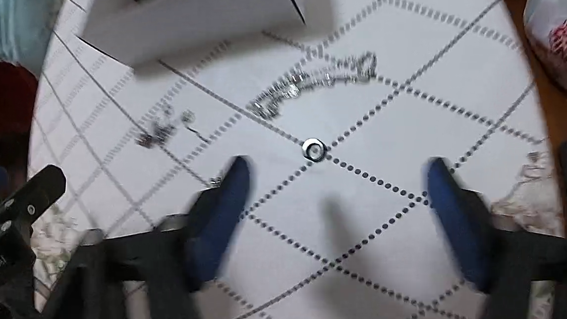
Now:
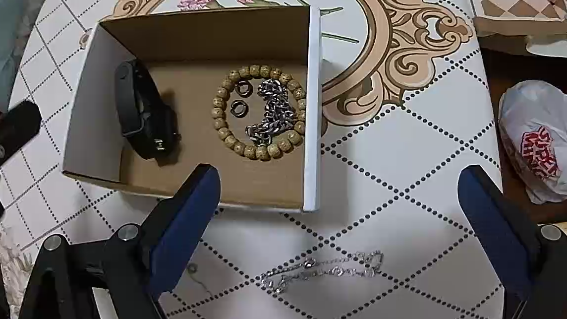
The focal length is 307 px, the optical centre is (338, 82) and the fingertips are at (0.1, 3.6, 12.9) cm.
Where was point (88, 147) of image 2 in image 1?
[107, 24]
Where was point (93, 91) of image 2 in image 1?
out of view
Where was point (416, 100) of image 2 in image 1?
out of view
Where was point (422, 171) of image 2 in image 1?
out of view
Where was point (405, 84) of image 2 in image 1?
out of view
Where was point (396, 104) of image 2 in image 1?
out of view
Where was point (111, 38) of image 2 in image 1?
out of view
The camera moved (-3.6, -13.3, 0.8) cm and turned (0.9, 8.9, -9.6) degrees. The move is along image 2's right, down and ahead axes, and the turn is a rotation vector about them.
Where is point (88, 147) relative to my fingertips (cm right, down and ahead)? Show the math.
Same point in image 1: (107, 24)
Lens distortion: too large to triangulate
Depth by eye: about 16.7 cm
Right of the camera: about -18.5 cm
Down from the camera: about 4.8 cm
From the fingertips = (right, down, depth) - fingertips = (-18.5, 4.8, 16.7) - (0.1, 3.6, 12.9) = (-18.6, 1.2, 3.8) cm
Would the fingertips close on that exact spot? no
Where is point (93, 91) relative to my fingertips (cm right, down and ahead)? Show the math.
Same point in image 1: out of view, so can't triangulate
Depth by eye: about 17.8 cm
Right of the camera: about -18.6 cm
Down from the camera: about 0.7 cm
From the fingertips = (right, down, depth) - fingertips = (-18.6, 0.7, 17.8) - (0.1, 3.6, 12.9) = (-18.7, -2.9, 4.9) cm
Would the fingertips close on that exact spot? no
